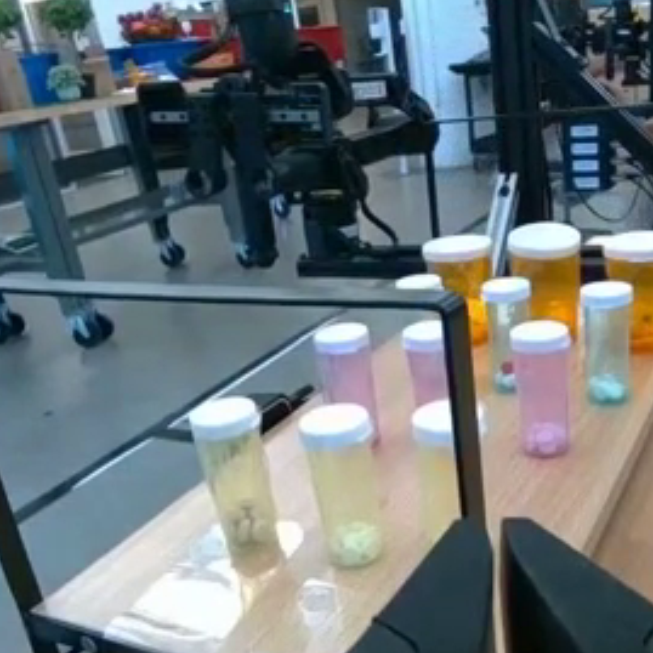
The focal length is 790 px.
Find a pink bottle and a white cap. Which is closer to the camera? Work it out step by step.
Pink bottle: pixel (540, 338), depth ≈ 35.5 cm
White cap: pixel (226, 418), depth ≈ 30.8 cm
Compare the depths: 30.8 < 35.5
Closer to the camera: white cap
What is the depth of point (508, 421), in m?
0.42
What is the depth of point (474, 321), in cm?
51.9
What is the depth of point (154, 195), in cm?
414.6
